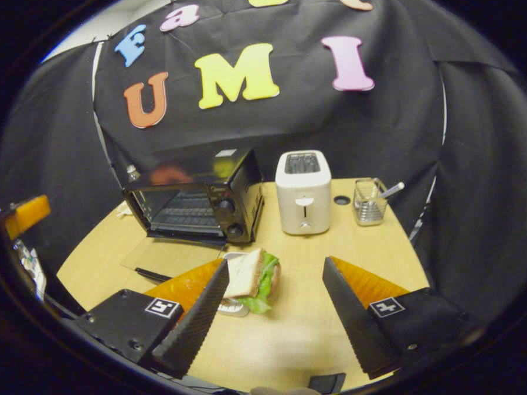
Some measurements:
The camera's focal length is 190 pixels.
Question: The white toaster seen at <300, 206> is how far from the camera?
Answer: roughly 415 mm

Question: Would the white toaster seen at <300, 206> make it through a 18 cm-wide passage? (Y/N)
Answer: Y

